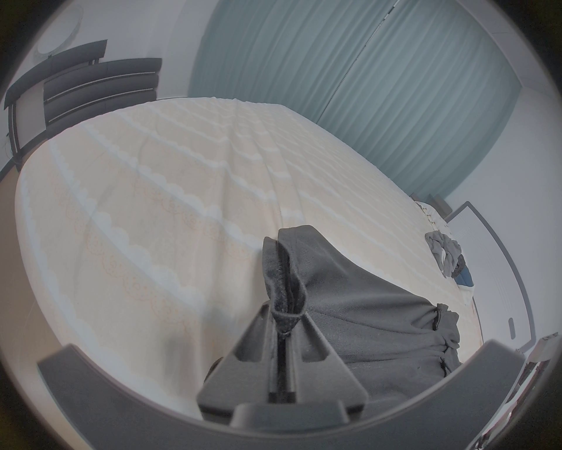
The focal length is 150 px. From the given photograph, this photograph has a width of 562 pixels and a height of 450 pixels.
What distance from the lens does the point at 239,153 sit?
0.237 m

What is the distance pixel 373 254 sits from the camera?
24.4 centimetres

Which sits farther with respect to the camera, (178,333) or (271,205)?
(271,205)

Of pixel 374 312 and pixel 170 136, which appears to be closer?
pixel 374 312

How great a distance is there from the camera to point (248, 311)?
11.2cm

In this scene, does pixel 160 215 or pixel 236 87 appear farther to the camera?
pixel 236 87

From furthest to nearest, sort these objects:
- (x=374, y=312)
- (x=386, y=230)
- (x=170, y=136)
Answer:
1. (x=386, y=230)
2. (x=170, y=136)
3. (x=374, y=312)

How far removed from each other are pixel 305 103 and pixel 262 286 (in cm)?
163.1

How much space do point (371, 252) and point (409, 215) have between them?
0.608 metres

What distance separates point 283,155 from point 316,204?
0.472 ft

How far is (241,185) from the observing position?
0.623ft

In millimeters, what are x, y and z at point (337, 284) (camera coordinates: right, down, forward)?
(65, 66, 156)

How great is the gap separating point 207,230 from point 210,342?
0.305 ft

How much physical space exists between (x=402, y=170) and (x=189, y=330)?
1.912m

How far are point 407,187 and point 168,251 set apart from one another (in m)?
2.011

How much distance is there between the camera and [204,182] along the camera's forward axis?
0.547 ft

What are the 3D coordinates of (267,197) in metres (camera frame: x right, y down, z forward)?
(-0.015, -0.036, 0.196)

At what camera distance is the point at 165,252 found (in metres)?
0.104

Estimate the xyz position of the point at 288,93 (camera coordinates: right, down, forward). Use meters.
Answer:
(0.083, -1.257, 1.171)

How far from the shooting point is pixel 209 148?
0.694ft

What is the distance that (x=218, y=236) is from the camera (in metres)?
0.133

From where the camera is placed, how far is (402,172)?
1282 mm

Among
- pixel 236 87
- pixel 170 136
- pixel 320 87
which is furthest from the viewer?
pixel 236 87
